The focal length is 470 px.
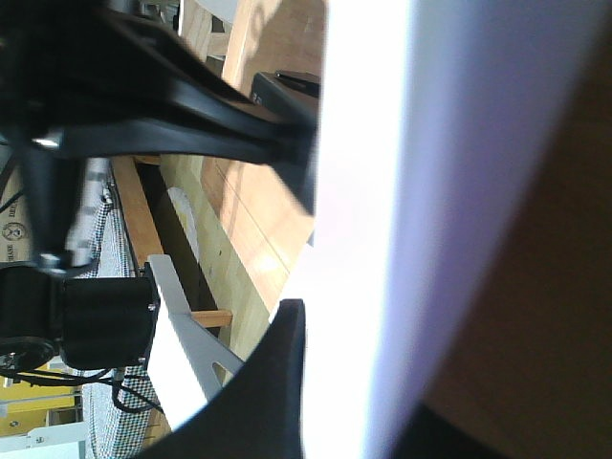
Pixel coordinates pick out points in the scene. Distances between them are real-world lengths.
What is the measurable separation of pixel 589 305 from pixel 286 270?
0.678 feet

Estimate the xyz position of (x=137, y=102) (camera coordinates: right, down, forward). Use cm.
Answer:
(-5.6, -3.7, 15.8)

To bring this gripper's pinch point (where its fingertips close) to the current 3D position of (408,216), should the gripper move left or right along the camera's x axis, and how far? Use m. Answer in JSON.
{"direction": "right", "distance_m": 0.020}

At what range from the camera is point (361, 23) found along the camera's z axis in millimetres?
85

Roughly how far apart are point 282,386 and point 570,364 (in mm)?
89

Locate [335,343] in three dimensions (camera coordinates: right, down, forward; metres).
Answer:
(0.006, 0.025, 0.092)

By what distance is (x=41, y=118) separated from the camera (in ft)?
0.55

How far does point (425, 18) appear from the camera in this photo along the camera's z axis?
81 mm

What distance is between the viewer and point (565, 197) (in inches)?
5.16

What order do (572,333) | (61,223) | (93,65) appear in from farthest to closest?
(61,223) → (93,65) → (572,333)

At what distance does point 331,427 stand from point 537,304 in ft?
0.29

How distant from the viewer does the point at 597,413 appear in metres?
0.12

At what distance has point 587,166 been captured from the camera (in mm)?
127

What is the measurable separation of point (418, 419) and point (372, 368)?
0.02m

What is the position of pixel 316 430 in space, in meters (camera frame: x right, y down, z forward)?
(0.002, 0.044, 0.096)

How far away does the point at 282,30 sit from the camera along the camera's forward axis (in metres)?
0.31

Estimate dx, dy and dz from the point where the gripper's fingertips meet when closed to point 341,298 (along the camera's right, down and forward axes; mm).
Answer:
(8, -11, -15)

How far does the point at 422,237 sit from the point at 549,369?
0.216 ft

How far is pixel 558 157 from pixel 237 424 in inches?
4.49

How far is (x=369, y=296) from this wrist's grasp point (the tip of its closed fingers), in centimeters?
2.6

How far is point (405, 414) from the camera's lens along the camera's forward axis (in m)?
0.07

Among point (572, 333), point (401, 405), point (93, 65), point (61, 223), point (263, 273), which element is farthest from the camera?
point (263, 273)

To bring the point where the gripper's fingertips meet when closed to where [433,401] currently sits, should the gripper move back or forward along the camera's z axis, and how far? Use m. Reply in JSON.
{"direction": "forward", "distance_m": 0.040}

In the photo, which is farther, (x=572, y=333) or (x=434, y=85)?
(x=572, y=333)

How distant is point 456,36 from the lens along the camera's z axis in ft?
0.29

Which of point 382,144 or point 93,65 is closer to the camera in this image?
point 382,144

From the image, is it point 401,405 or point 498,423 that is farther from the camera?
point 498,423
